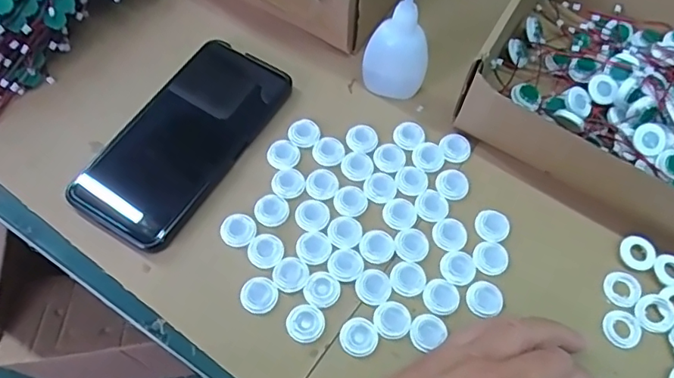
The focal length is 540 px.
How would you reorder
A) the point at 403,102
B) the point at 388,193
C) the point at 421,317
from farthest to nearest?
the point at 403,102 → the point at 388,193 → the point at 421,317

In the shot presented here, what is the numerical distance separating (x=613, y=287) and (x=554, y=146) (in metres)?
0.10

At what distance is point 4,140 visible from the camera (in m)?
0.39

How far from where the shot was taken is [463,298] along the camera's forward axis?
0.34 meters

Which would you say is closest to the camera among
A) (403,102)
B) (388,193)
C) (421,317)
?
(421,317)

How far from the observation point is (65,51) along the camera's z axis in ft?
1.36

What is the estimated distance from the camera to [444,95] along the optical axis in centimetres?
41.8

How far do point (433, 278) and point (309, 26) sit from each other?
0.21 meters

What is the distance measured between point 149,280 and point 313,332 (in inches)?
4.24

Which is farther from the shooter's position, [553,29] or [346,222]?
[553,29]

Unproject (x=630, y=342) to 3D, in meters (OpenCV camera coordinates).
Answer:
(0.182, 0.096, 0.336)

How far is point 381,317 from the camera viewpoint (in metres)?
0.33

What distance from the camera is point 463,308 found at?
339 mm

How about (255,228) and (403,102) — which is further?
(403,102)

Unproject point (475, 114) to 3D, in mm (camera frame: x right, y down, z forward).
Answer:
(94, -51, 368)

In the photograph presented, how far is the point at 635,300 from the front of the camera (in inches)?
13.64

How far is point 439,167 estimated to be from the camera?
0.39 meters

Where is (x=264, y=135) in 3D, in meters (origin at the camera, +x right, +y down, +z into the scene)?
(-0.053, -0.039, 0.393)

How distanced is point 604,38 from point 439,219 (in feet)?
0.70

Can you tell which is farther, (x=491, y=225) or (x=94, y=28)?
(x=94, y=28)

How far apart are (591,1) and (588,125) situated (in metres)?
0.12

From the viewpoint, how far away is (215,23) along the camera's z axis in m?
0.43

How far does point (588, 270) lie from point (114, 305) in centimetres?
30.7
